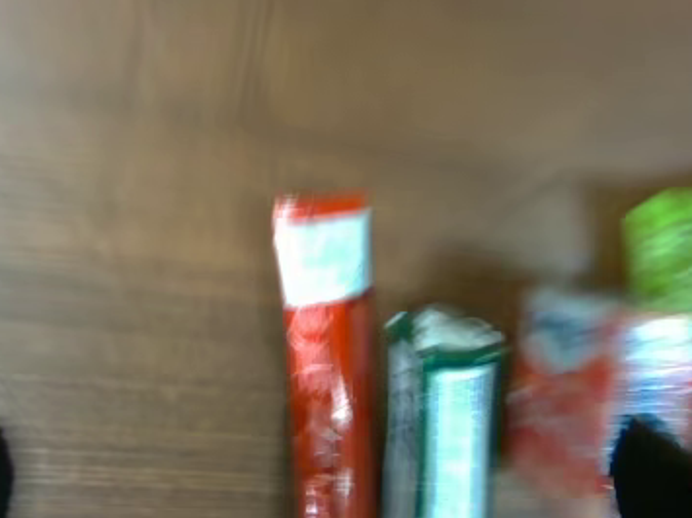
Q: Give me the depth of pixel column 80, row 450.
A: The depth is 8.1 in.
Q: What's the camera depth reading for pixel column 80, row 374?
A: 8.0 in or so.
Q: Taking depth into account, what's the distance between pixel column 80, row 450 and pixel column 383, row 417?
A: 4.1 in or so.
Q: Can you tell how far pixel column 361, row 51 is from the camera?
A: It's about 8.4 in away.
